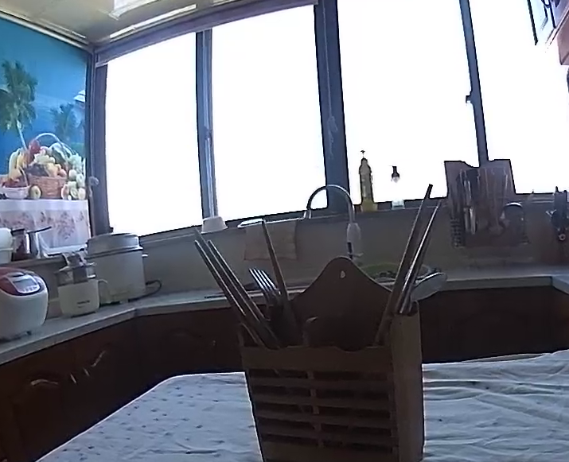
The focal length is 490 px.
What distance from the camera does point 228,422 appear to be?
0.546m

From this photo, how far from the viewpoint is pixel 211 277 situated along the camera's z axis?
2.224 meters

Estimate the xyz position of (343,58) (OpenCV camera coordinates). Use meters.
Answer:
(0.245, -0.843, 2.267)

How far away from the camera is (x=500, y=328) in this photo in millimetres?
1330

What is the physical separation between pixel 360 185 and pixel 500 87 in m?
0.807

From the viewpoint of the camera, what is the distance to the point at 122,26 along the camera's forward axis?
257.4 cm

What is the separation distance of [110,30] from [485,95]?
205.4 centimetres

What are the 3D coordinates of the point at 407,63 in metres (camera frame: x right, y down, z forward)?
(0.528, -0.810, 2.172)

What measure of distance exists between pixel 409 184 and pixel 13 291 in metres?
1.609

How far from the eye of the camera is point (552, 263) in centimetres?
160.0

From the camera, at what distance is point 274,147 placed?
2.364 m

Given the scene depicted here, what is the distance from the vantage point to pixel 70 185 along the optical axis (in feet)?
7.955

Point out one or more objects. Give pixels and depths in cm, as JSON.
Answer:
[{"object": "slatted wooden utensil holder", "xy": [335, 395], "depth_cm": 37.6}]

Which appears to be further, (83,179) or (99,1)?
(83,179)

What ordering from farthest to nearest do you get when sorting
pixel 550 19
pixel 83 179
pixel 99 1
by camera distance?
1. pixel 83 179
2. pixel 99 1
3. pixel 550 19

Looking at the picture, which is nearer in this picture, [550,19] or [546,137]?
[550,19]

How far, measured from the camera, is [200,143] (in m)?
2.467

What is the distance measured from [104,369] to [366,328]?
132.6cm
